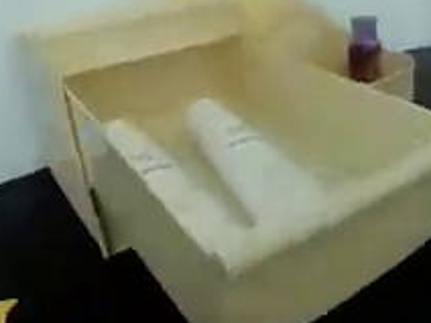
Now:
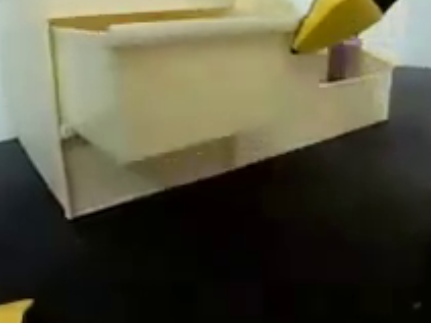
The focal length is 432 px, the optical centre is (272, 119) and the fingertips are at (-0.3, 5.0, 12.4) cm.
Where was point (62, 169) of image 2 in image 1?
[93, 211]
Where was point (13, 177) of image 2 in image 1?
[44, 210]
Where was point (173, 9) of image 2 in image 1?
[190, 45]
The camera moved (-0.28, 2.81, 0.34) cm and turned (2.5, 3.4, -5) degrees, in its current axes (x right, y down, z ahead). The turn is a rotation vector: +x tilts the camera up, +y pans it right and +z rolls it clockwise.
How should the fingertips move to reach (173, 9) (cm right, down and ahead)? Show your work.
In image 1: (190, 45)
Lens distortion: small
Corrected for the turn = (190, 45) rotated by (-2.5, -3.4, 5) degrees = (170, 55)
Disparity in y = 55 - 9 = 46 px
Pixels from centre = 55 - 119 = -64 px
Depth = (focal length * move down - pixels from centre * move ahead) / disparity = (432 * 2.81 - (-64) * 0.34) / 46 = (1213.92 - (-21.76)) / 46 = 1235.68 / 46 = 26.9 cm
Right of the camera ≈ -6.3 cm
Down from the camera ≈ -7.2 cm
Offset = (right, down, depth) - fingertips = (-6.3, -7.2, 26.9) - (-0.3, 5.0, 12.4) = (-6.0, -12.2, 14.5) cm
If I closed now, would that point be between the fingertips? no
